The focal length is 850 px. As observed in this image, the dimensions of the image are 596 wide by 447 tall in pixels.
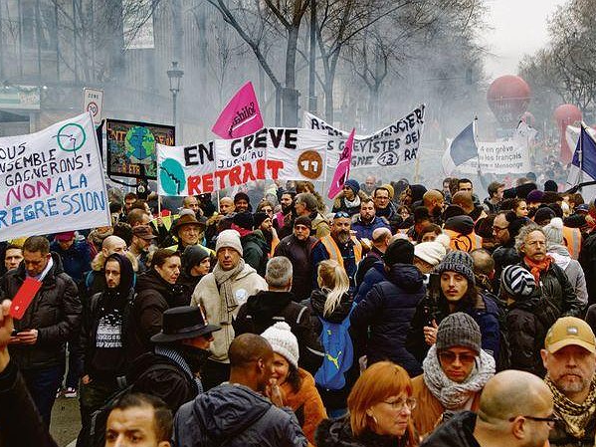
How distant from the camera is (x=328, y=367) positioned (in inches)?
236

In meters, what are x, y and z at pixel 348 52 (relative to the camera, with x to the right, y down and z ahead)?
(2.77, -9.33, 46.35)

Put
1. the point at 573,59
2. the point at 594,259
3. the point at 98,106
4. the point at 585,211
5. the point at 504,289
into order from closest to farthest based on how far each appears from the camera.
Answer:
the point at 504,289 → the point at 594,259 → the point at 585,211 → the point at 98,106 → the point at 573,59

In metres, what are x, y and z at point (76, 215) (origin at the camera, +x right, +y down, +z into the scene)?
(-1.85, -0.07, 7.06)

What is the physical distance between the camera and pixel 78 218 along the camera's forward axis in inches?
278

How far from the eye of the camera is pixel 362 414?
141 inches

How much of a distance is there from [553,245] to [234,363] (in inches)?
163

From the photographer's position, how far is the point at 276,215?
11882mm

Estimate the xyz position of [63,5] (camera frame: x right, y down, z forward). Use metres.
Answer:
(-12.40, -11.51, 44.84)

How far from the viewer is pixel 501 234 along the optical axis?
27.0 ft

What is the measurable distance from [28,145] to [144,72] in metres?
45.6

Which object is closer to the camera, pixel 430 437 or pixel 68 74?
pixel 430 437

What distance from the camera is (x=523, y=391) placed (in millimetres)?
3067

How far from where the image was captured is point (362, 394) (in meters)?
3.59

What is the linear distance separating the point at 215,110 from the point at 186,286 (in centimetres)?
5074

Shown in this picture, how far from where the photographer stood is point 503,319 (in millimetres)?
5559

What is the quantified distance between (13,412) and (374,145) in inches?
476

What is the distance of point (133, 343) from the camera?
5.81 m

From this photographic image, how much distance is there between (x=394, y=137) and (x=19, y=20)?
3451 cm

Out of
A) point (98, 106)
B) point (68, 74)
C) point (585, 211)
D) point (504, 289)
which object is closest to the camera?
point (504, 289)

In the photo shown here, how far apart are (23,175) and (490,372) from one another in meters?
4.42

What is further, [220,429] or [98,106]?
[98,106]
